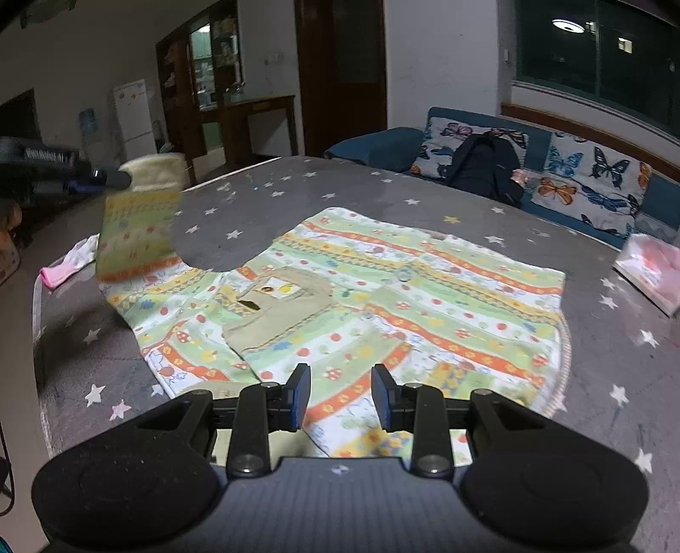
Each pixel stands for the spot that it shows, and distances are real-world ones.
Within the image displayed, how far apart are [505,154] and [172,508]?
4.951ft

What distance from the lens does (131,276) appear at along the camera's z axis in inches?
11.31

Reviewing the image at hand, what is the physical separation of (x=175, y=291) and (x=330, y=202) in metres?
0.285

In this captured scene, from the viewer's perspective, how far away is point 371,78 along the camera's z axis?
2063mm

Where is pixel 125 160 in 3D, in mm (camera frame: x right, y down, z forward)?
(-2973, -1866, 3356)

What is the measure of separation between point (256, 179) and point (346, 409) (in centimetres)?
56.6

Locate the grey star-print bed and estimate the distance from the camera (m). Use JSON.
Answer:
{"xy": [382, 187], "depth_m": 0.548}

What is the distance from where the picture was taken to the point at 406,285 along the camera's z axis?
1.033 ft

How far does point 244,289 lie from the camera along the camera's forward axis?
30.7 centimetres

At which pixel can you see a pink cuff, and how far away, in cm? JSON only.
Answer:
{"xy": [72, 261], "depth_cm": 38.3}

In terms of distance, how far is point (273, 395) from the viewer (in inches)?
3.90

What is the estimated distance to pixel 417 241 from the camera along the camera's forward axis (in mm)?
382

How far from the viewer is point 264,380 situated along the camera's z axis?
8.48 inches

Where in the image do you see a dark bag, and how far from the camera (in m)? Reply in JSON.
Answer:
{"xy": [485, 166], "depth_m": 1.207}

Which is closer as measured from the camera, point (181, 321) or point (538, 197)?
point (181, 321)

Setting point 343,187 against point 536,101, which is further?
point 536,101

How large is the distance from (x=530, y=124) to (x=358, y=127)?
4.499 feet

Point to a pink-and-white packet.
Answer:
(650,267)

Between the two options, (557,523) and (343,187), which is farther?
(343,187)

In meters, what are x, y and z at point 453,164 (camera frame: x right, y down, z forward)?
(0.525, -0.601, 1.308)

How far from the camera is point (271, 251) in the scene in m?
0.364
